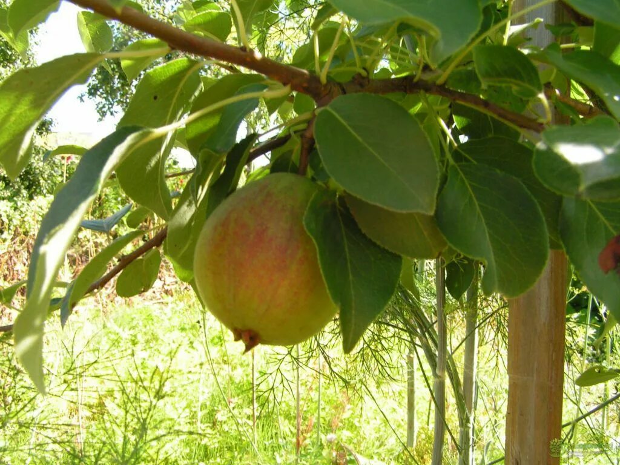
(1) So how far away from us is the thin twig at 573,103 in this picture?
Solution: 49.7 centimeters
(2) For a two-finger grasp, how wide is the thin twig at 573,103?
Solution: 0.5 centimeters
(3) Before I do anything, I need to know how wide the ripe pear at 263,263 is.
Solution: 6.7 centimeters
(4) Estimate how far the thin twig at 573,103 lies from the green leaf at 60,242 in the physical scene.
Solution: 28.9 centimeters
